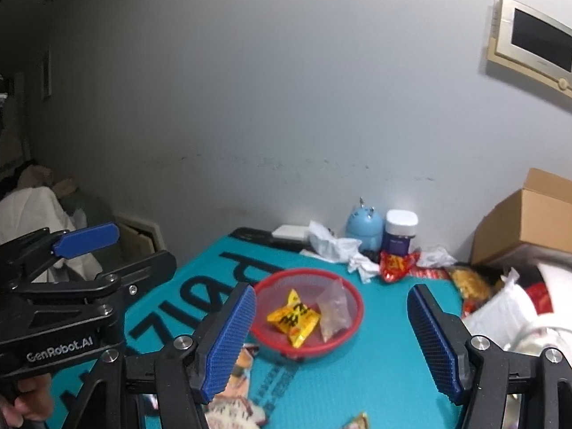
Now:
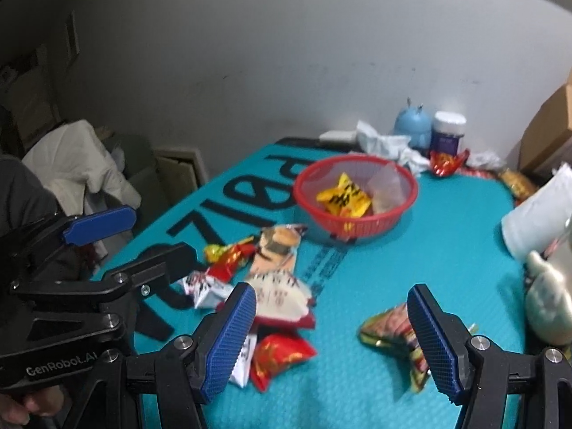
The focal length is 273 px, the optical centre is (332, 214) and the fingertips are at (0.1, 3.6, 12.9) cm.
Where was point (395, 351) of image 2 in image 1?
out of view
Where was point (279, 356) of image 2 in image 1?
out of view
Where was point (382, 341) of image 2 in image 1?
out of view
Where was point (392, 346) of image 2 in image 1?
out of view
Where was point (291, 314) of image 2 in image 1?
out of view
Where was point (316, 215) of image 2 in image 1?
[267, 334]
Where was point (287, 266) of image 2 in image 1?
[242, 389]
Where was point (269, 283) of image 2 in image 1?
[226, 416]
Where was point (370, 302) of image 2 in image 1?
[318, 421]
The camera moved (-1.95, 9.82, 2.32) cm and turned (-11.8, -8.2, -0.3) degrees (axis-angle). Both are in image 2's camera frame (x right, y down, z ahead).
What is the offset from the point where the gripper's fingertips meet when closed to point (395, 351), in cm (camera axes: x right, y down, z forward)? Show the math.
Match in image 1: out of view, so can't triangulate
Depth by eye ≈ 23.0 cm
Right of the camera ≈ 6.0 cm
Down from the camera ≈ 12.9 cm
Offset = (right, down, depth) − fingertips = (6.0, 12.9, 23.0) − (0.1, 3.6, 12.9) = (5.9, 9.3, 10.1) cm
Is that point where the fingertips would close? no
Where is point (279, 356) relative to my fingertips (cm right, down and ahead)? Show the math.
Match in image 1: out of view, so can't triangulate
Depth by eye ≈ 21.2 cm
Right of the camera ≈ -4.6 cm
Down from the camera ≈ 12.4 cm
Offset = (right, down, depth) − fingertips = (-4.6, 12.4, 21.2) − (0.1, 3.6, 12.9) = (-4.7, 8.8, 8.3) cm
Is that point where the fingertips would close? no
